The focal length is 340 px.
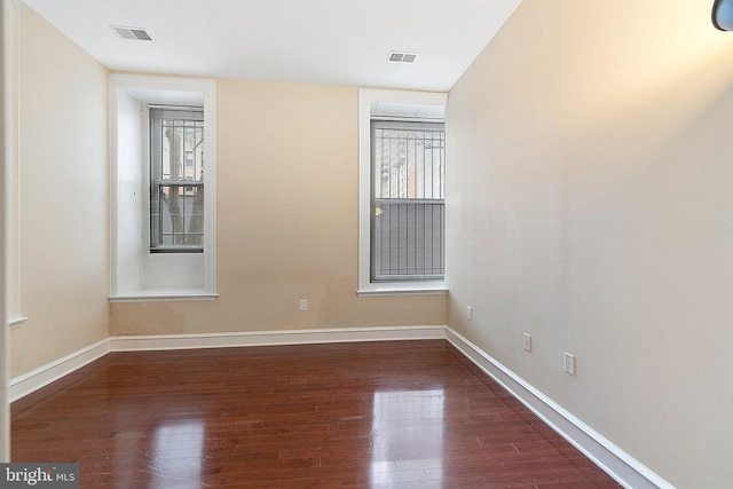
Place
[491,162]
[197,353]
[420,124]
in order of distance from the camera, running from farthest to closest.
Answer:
[420,124]
[197,353]
[491,162]

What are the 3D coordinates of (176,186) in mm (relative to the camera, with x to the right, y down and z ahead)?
(-2094, -645, 3717)

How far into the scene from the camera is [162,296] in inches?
130

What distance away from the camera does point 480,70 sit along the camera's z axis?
2.89m

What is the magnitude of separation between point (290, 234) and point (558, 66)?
2627mm

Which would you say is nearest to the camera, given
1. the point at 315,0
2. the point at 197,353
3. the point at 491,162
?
the point at 315,0

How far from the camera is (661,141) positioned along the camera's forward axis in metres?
1.36

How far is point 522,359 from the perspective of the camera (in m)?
2.30

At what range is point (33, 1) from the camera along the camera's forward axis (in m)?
2.31

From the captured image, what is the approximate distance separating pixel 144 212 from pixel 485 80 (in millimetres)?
3672

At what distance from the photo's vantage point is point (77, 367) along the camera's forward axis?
2854 millimetres

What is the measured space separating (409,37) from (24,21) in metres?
2.72

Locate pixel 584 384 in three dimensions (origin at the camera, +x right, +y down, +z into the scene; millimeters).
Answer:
(1145, 734, 1767)

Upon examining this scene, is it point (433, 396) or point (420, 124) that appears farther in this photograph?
point (420, 124)

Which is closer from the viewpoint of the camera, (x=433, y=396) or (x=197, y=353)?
(x=433, y=396)

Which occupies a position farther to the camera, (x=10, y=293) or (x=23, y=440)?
(x=10, y=293)

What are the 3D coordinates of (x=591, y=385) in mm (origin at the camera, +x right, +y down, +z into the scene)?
(1149, 719, 1718)

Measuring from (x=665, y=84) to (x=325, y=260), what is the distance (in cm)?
287

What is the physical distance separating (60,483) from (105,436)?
42 cm

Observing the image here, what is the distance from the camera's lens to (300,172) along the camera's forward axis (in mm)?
3508

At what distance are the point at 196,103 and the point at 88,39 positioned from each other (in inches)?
39.2

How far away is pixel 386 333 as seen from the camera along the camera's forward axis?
11.9 feet

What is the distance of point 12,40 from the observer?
223 centimetres
